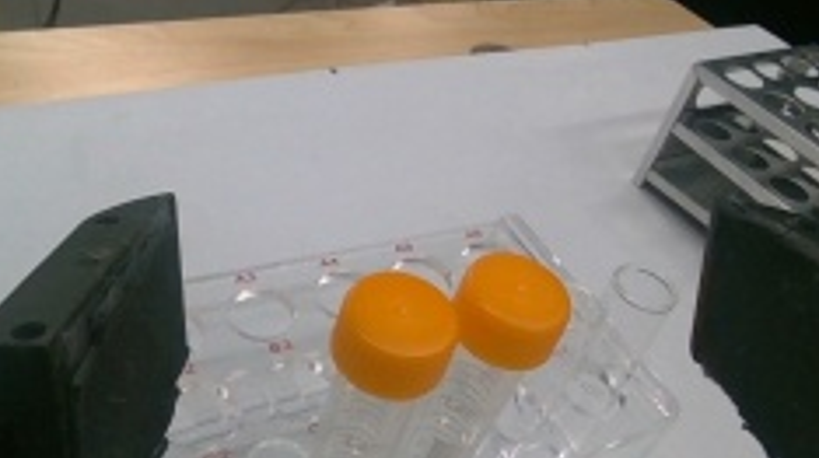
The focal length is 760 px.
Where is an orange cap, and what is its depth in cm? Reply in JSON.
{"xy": [397, 316], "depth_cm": 12.9}
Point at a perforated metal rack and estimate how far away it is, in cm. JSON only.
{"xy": [782, 131], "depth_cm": 32.8}
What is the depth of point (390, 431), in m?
0.138
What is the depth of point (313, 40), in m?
0.491
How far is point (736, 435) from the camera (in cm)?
28.7
